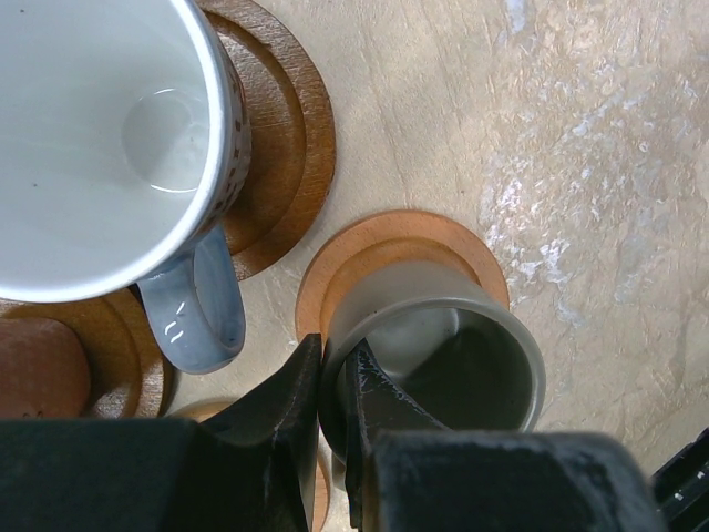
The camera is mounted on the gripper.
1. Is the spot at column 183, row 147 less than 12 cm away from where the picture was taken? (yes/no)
no
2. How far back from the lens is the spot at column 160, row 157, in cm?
15.1 cm
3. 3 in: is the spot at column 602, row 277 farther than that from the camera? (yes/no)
yes
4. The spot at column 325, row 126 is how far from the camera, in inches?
6.3 in
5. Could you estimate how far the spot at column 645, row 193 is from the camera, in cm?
18.2 cm
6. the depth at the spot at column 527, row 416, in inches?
5.0 in
